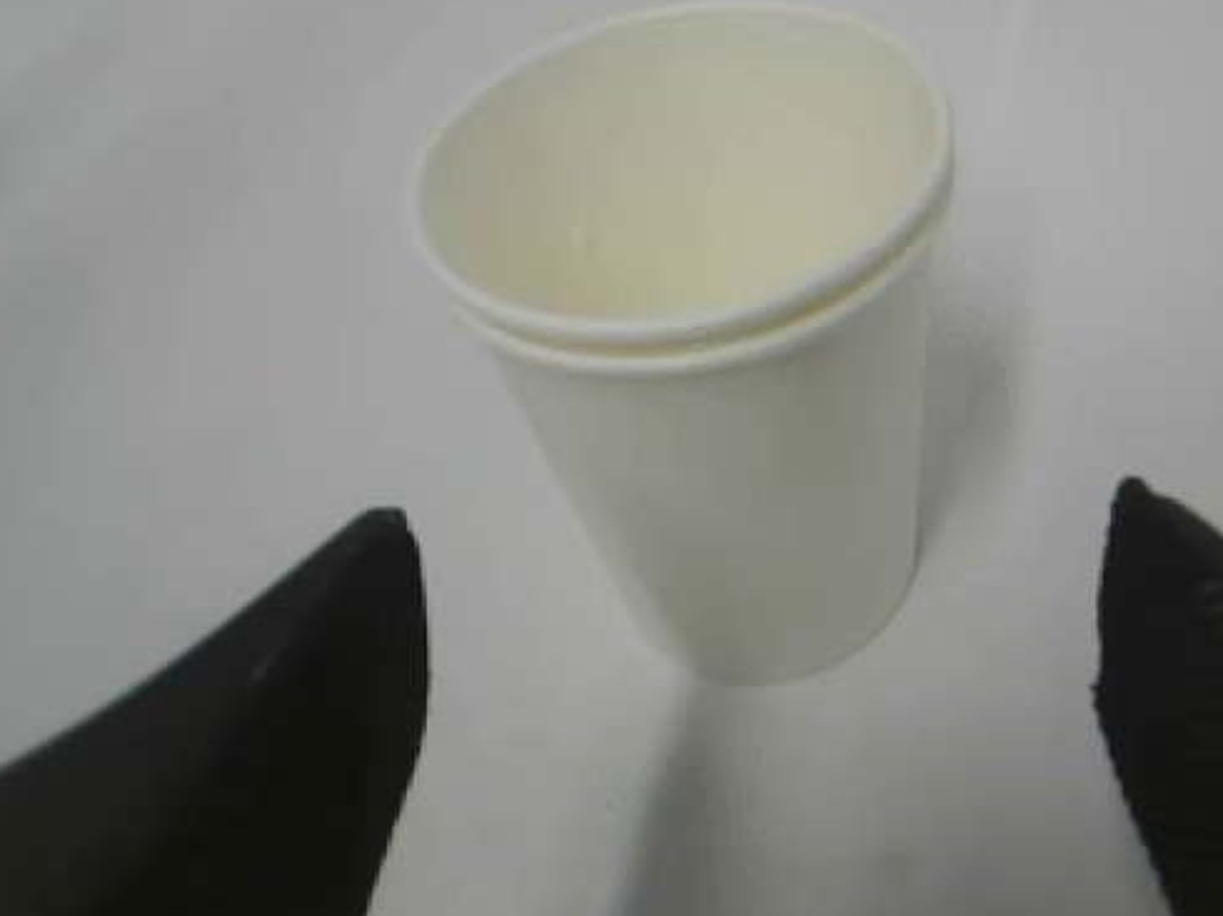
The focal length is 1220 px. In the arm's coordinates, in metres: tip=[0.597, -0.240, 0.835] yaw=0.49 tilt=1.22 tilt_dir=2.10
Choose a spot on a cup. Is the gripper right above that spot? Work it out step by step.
Cup: pixel (705, 343)
Where the gripper would land: (816, 890)
Gap right in the image ≈ -0.005 m
Gap up in the image ≈ 0.032 m
Image right, in the arm's axes = (cos(yaw), sin(yaw)) = (cos(0.49), sin(0.49)) = (0.882, 0.471)
Image up, in the arm's axes = (-sin(yaw), cos(yaw)) = (-0.471, 0.882)
Move = gap right · image right + gap up · image up = -0.005 · (0.882, 0.471) + 0.032 · (-0.471, 0.882) = (-0.019, 0.026) m
Target = tip + move = (0.597, -0.240) + (-0.019, 0.026) = (0.578, -0.214) m
Length of the move = √((-0.019)² + 0.026²) = 0.032 m
Lined up (within 0.02 m)? 0.032 ≥ 0.02, so no
